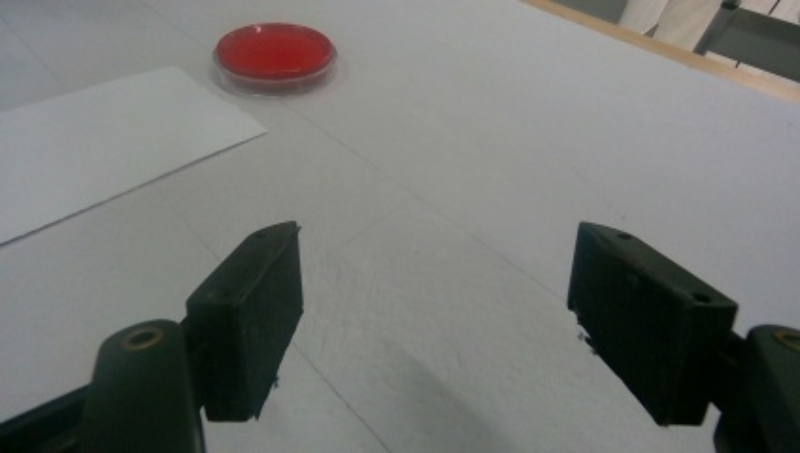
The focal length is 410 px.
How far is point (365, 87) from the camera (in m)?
0.275
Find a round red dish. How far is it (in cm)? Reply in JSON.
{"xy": [274, 57], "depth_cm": 26.5}
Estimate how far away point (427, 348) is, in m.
0.150
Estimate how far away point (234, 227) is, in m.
0.182
